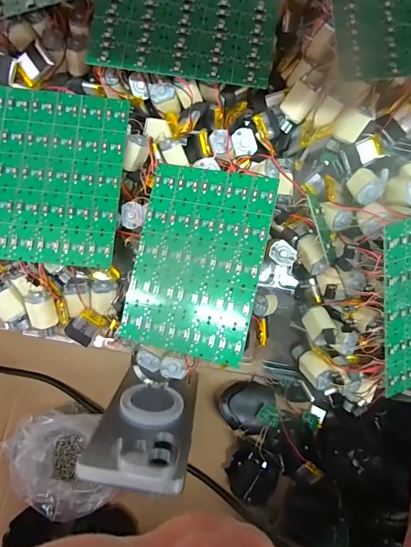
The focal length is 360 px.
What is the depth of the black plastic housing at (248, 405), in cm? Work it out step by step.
Edges: (217, 403), (276, 403)
True size ≈ 6.4 cm
Size in pixels = 276 - 217 = 59 px
Distance from the camera = focal length · true size / size in pixels = 360 · 6.4 / 59 = 39.1 cm
